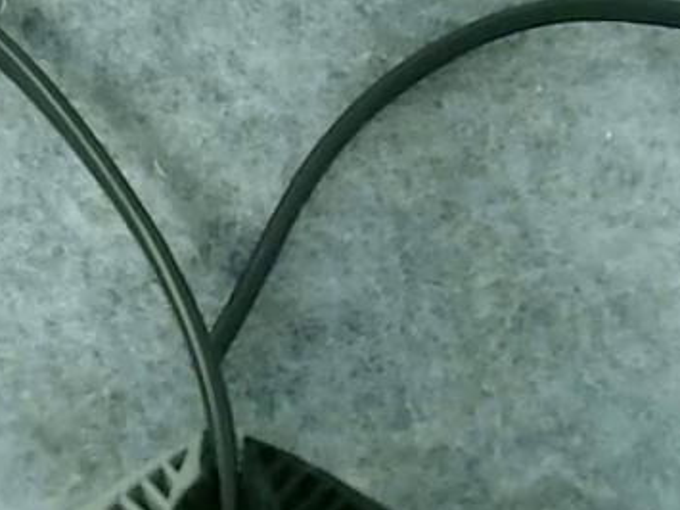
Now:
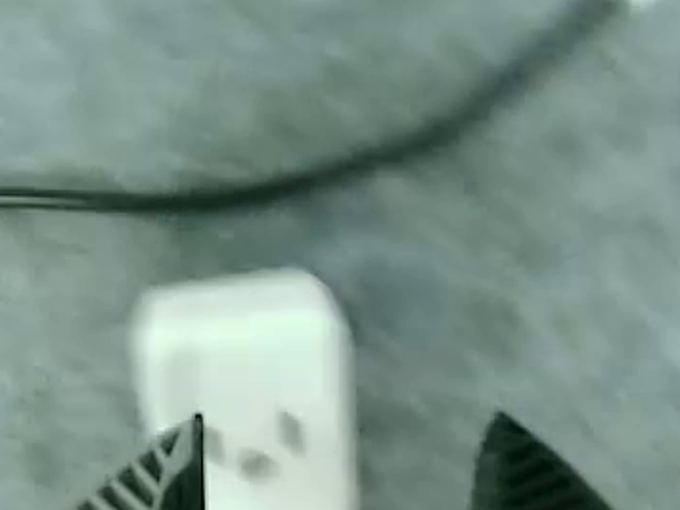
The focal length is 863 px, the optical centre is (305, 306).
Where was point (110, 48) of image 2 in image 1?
[501, 341]
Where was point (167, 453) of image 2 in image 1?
on the gripper
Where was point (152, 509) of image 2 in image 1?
on the gripper
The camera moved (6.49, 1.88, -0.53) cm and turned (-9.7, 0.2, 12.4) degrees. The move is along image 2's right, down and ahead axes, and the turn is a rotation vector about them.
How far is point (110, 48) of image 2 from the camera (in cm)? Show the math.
In image 1: (501, 341)
Lens distortion: small
Without the rotation = (501, 341) rotated by (9.7, -0.2, -12.4) degrees = (487, 152)
Disparity in x = 487 - 110 = 377 px
Pixels from centre = 487 - 305 = 182 px
Depth = (focal length · move right - pixels from centre · move ahead) / disparity = (863 · 6.49 - 182 · (-0.53)) / 377 = (5600.87 - (-96.46)) / 377 = 5697.33 / 377 = 15.1 cm
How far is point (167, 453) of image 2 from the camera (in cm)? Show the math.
In image 1: it moves with the camera, so can't triangulate
Depth by eye ≈ 11.5 cm
